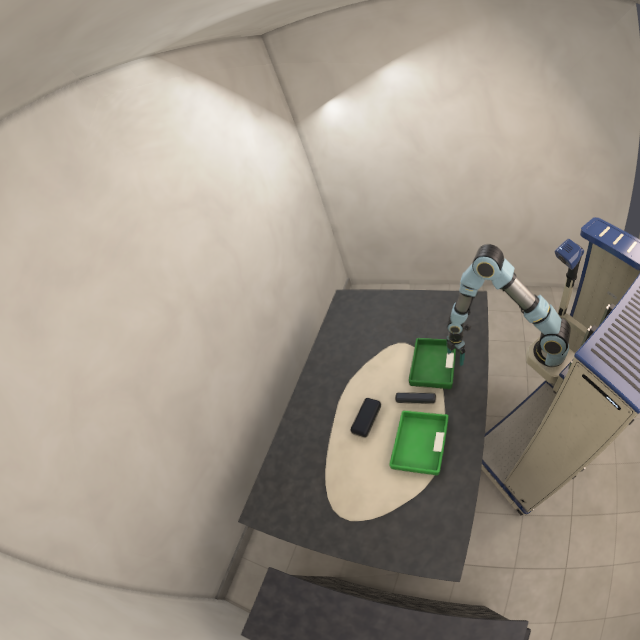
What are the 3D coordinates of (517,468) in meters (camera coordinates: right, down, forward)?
(0.983, 0.739, 1.311)

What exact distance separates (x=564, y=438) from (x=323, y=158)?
8.382 ft

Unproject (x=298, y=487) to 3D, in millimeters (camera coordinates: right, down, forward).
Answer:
(-99, 773, 1378)

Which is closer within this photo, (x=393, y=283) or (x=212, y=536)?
(x=212, y=536)

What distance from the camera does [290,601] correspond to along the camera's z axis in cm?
91.6

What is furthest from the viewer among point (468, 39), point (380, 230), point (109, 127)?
point (380, 230)

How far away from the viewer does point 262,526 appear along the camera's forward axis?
1278mm

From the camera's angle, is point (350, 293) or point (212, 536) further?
point (350, 293)

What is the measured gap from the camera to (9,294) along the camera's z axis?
0.739 m

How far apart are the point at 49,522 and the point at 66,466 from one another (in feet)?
0.851

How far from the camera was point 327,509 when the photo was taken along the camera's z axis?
1.266m

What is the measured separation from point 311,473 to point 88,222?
56.74 inches

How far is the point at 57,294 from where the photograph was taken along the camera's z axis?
91.5 centimetres

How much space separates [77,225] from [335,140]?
80.84 inches

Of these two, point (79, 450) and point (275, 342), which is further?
point (275, 342)

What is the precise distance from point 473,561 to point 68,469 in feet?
6.990

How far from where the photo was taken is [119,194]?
1.117 m

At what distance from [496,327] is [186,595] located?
3.049 metres

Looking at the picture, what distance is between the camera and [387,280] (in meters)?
3.319

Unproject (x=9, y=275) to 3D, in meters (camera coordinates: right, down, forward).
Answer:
(-1.030, -0.148, 0.734)

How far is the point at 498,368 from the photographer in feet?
7.488

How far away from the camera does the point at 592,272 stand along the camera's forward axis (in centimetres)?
118.1

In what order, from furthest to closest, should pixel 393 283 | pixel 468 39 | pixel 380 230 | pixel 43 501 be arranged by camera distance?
pixel 393 283
pixel 380 230
pixel 468 39
pixel 43 501
